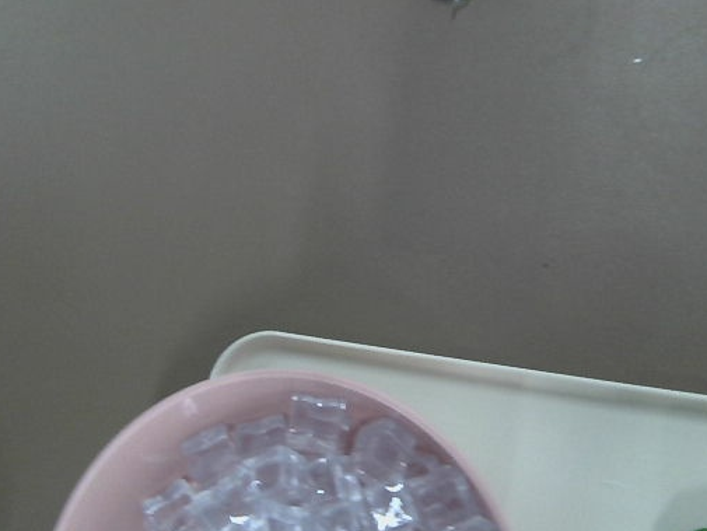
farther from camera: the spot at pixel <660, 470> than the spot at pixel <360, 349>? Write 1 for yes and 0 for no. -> 0
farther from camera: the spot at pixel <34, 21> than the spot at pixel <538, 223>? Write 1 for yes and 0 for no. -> 1
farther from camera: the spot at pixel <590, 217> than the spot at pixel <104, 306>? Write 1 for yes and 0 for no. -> 0
